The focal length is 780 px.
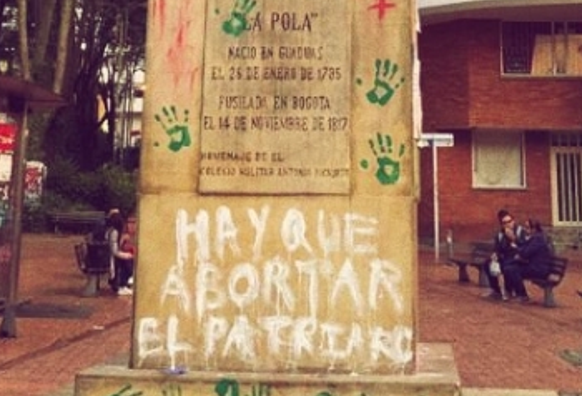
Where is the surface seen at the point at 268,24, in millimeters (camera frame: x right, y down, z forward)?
(-125, -958, 4297)

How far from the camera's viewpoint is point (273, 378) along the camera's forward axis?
3.85 meters

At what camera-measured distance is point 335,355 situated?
4.02m

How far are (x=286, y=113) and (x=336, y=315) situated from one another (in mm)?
1112

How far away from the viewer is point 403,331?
4.00m

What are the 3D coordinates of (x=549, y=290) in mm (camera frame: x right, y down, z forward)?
(4823, 1725, 14554)

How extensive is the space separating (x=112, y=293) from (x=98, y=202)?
15452 millimetres

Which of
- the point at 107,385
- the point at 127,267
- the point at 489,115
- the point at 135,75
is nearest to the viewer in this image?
the point at 107,385

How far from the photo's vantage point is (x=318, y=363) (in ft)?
13.2

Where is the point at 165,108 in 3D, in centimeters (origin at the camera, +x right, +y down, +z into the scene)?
(-69, -49, 429)

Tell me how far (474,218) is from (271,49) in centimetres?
2286

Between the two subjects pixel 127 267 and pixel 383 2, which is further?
pixel 127 267

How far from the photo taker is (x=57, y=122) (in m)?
35.1

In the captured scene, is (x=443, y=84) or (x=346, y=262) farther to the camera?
(x=443, y=84)

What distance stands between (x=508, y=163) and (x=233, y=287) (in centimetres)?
2388

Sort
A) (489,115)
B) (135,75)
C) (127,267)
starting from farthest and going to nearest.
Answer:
(135,75)
(489,115)
(127,267)

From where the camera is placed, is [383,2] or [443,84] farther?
[443,84]

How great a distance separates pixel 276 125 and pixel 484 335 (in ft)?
25.9

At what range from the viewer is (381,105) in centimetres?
419

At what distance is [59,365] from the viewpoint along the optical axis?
339 inches

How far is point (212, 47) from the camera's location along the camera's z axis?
4.30 m

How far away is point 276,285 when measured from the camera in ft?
13.5

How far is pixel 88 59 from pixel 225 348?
36226mm
